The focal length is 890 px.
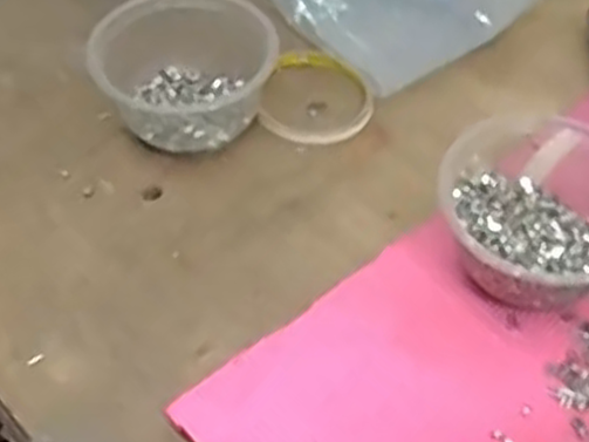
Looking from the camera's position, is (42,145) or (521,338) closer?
(521,338)

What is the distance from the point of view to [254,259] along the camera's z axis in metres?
0.53

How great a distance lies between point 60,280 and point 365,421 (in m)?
0.19

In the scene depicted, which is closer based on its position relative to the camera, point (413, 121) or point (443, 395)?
point (443, 395)

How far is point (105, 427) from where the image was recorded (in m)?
0.46

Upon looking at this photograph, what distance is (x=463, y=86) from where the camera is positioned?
61.7 cm

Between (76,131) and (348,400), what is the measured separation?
0.27m

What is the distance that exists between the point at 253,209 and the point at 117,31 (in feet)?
0.48

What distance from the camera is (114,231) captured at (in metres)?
0.54

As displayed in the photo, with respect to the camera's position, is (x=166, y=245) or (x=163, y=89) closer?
(x=166, y=245)

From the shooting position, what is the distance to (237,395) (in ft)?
1.51

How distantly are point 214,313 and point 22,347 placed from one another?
10.3 centimetres

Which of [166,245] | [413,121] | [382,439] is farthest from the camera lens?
[413,121]

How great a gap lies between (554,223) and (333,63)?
0.714ft

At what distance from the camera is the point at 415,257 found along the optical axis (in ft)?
1.68

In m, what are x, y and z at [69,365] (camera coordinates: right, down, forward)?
(-0.119, 0.076, 0.487)

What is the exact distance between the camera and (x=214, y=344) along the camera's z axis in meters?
0.50

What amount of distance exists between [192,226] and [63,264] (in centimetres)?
7.7

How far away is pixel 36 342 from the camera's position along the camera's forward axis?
49.5 cm

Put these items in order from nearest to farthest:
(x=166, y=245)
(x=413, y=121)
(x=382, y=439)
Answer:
(x=382, y=439)
(x=166, y=245)
(x=413, y=121)

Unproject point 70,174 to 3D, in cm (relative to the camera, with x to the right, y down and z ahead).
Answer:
(-13.9, -2.9, 56.9)

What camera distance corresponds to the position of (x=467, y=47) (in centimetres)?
63.6

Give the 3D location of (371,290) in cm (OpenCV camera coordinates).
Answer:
(4.3, 3.9, 49.9)
